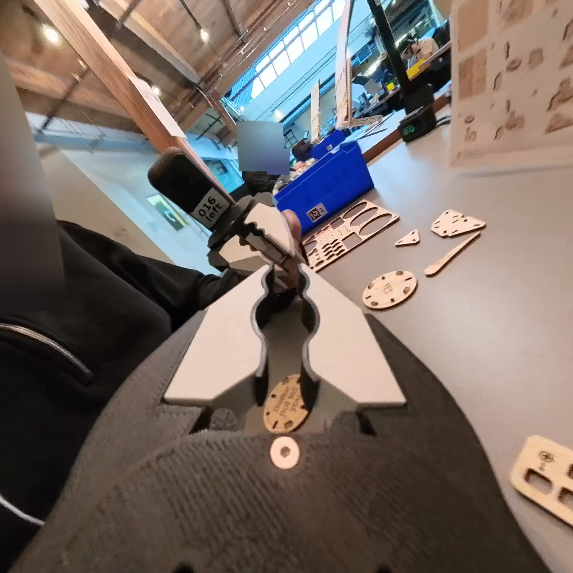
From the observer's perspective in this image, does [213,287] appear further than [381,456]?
Yes

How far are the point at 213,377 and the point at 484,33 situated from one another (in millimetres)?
391

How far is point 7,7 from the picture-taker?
2.260m

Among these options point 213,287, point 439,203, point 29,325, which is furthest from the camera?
point 213,287

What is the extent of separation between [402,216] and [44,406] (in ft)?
1.491

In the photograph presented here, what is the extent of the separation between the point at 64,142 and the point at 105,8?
1.782 meters

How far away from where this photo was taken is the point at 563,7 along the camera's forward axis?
0.184 metres

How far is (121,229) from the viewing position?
373.8 centimetres

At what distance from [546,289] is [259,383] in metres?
0.186

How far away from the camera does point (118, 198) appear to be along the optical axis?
148.81 inches

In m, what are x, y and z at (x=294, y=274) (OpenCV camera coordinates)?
(0.009, -0.014, 0.273)

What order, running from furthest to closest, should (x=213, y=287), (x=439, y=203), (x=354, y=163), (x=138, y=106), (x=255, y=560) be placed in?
1. (x=138, y=106)
2. (x=354, y=163)
3. (x=213, y=287)
4. (x=439, y=203)
5. (x=255, y=560)

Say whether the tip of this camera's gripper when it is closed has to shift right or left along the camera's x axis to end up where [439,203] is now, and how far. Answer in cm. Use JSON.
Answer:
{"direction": "right", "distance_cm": 19.4}

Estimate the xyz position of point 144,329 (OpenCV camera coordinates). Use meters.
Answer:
(-0.190, 0.057, 0.321)

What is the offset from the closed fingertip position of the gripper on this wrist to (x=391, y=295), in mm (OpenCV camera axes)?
(99, 23, 74)

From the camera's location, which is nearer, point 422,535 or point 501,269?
point 422,535

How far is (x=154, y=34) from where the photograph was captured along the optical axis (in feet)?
11.244

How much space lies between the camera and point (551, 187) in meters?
0.208

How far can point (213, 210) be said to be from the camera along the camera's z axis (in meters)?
0.273

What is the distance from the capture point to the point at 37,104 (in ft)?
10.542

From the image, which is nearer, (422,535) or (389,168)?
(422,535)

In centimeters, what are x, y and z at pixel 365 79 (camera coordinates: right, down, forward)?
(127.8, -334.3, 387.7)

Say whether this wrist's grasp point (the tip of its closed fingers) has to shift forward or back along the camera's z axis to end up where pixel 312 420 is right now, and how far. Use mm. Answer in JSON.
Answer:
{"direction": "forward", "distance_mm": 28}

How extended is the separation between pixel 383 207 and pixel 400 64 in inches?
57.36

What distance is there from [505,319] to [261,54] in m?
6.678

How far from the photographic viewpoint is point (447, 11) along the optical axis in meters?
1.900

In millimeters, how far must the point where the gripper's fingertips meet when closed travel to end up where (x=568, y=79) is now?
280
